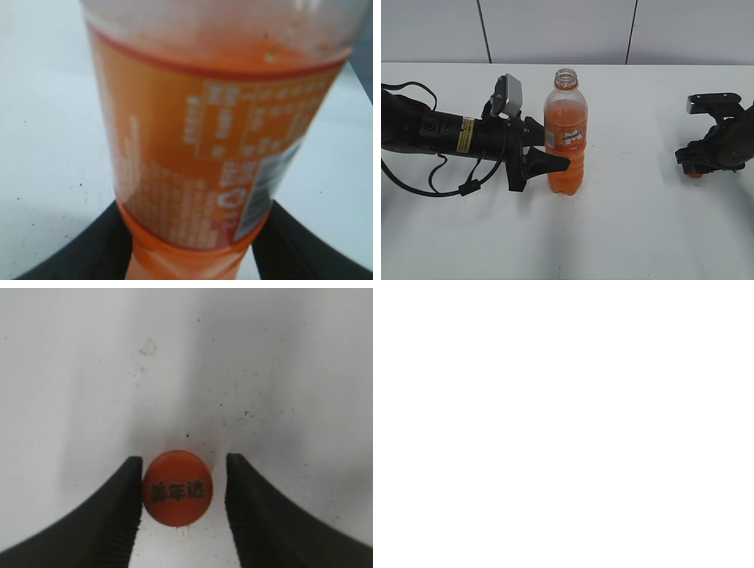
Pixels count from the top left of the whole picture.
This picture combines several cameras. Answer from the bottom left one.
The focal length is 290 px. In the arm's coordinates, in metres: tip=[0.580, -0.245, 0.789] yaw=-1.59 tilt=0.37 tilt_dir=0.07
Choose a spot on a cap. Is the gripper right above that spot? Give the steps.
Cap: at (178, 488)
Going straight down, the gripper lands at: (184, 477)
Offset right in the image ≈ -0.003 m
Offset up in the image ≈ -0.001 m
Image right, in the arm's axes = (cos(yaw), sin(yaw)) = (cos(-1.59), sin(-1.59)) = (-0.019, -1.000)
Image up, in the arm's axes = (-sin(yaw), cos(yaw)) = (1.000, -0.019)
Move = offset right · image right + offset up · image up = -0.003 · (-0.019, -1.000) + (-0.001) · (1.000, -0.019) = (-0.001, 0.003) m
New position = tip + move = (0.580, -0.245) + (-0.001, 0.003) = (0.579, -0.242) m
Length of the move = √((-0.001)² + 0.003²) = 0.003 m
Lined up (within 0.02 m)? 0.003 < 0.02, so yes
